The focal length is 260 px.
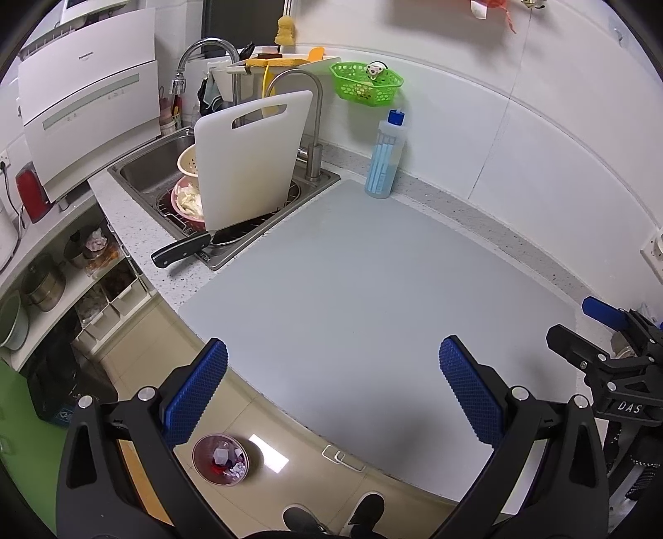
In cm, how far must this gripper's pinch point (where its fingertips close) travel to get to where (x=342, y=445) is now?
21.3

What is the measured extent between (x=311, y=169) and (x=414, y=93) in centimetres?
30.9

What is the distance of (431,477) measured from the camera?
0.727 ft

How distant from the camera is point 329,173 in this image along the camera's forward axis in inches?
24.87

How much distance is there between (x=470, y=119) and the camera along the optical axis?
0.407 metres

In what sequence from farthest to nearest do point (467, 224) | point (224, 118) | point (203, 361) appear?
point (467, 224), point (224, 118), point (203, 361)

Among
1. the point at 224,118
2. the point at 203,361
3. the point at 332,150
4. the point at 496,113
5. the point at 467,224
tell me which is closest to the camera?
the point at 203,361

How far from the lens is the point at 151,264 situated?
0.384m

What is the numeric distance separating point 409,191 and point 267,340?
1.591 feet

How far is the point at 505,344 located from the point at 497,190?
1.095 ft

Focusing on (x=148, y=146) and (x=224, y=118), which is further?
(x=148, y=146)

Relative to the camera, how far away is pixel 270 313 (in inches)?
14.13

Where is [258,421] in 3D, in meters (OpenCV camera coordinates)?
(-0.312, 0.661, 0.925)

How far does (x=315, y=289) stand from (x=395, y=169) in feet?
1.122

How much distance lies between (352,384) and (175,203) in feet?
1.773

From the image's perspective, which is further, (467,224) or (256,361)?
(467,224)

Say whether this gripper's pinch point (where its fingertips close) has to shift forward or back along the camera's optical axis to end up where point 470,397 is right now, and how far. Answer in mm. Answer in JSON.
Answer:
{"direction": "back", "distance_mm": 56}

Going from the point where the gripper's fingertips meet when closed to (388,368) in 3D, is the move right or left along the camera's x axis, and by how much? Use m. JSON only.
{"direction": "right", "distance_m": 0.079}

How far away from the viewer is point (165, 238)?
42.9 cm

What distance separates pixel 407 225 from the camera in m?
0.531

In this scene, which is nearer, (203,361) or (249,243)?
(203,361)

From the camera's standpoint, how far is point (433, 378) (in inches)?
12.43

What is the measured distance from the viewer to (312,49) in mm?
452

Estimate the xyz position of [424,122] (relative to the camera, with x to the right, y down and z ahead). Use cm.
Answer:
(21.0, -32.5, 47.2)

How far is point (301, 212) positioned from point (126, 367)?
49.98 inches

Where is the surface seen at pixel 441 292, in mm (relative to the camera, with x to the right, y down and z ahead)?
(195, 42, 420)

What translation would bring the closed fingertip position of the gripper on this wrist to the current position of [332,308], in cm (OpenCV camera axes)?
(0.3, 2.5, 24.7)
